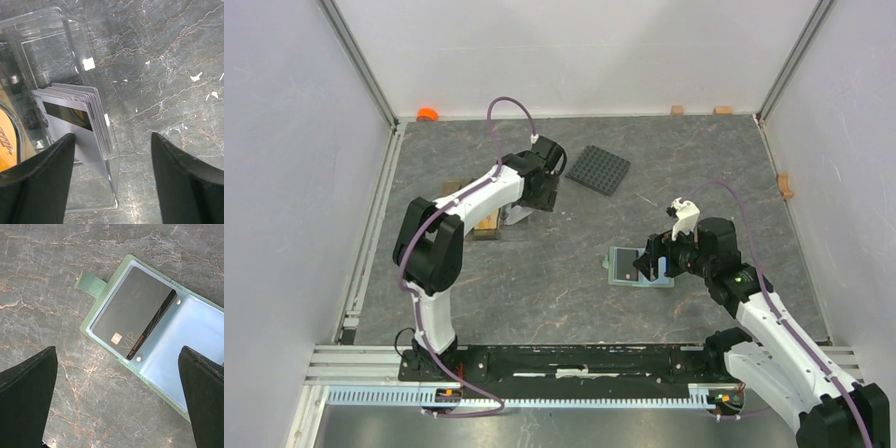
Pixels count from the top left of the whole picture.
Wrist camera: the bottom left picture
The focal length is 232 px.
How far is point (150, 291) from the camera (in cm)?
23.8
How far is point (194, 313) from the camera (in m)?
0.22
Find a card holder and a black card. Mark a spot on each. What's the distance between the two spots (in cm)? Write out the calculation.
Card holder: at (215, 329), depth ≈ 21.0 cm
Black card: at (135, 315), depth ≈ 24.2 cm
Difference across the image ≈ 7.3 cm
Depth difference = 24.2 - 21.0 = 3.2 cm
Straight-line distance = sqrt(difference across the image^2 + depth difference^2) = sqrt(7.3^2 + 3.2^2) = 8.0 cm
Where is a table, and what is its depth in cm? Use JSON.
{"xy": [1, 248], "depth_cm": 32.2}
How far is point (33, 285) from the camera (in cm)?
30.0
